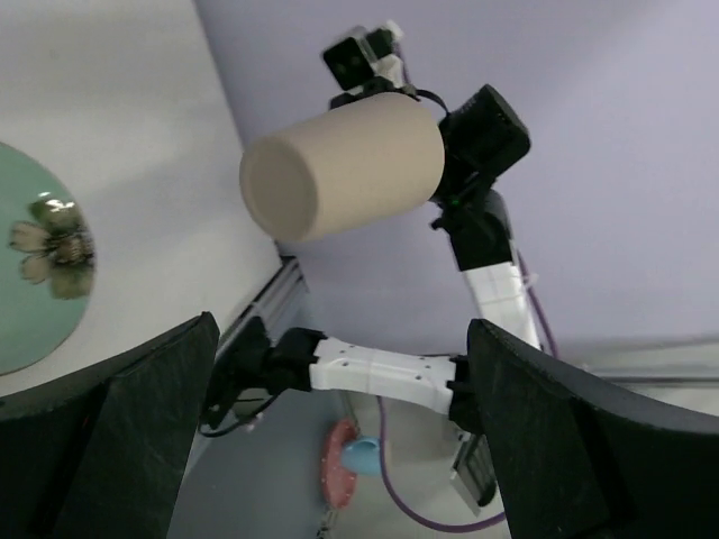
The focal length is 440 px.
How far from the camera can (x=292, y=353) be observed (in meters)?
0.611

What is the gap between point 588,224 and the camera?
29.29 inches

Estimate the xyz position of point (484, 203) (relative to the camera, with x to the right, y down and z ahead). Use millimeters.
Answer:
(121, -65, 419)

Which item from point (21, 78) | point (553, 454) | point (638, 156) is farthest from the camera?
point (638, 156)

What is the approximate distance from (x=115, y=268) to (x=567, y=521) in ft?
1.742

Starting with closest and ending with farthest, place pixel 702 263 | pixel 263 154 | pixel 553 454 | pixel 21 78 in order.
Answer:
pixel 553 454 → pixel 263 154 → pixel 21 78 → pixel 702 263

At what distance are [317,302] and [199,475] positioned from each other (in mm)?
440

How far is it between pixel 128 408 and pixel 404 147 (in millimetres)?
218

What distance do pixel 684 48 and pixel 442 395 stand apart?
0.578m

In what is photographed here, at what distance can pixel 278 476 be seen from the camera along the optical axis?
2.586 ft

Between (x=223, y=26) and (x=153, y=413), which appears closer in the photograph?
(x=153, y=413)

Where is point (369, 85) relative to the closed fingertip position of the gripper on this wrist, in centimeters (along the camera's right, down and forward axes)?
(1.5, -17.0, 20.8)

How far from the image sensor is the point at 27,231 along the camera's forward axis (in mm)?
404

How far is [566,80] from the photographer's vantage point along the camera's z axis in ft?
2.120

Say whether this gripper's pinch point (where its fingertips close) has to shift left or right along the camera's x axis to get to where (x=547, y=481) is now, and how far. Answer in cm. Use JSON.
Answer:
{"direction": "right", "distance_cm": 4.3}

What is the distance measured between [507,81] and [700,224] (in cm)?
39.4

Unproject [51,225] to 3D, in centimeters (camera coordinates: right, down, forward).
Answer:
(-29.9, -4.6, 42.4)

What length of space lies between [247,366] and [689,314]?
2.564 feet

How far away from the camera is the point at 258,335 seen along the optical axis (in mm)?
756

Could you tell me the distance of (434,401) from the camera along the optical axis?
574 mm

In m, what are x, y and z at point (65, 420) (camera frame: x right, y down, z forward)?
(-0.050, 0.025, 0.074)

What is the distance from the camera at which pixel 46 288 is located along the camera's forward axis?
1.366 ft

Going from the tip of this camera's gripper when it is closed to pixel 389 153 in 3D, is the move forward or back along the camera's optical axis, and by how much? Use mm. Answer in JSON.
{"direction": "forward", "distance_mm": 110}

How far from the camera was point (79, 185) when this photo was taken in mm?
466

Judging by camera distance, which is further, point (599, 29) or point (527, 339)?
point (599, 29)

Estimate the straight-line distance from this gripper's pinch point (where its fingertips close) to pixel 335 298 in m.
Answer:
0.797

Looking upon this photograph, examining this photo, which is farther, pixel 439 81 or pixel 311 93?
pixel 311 93
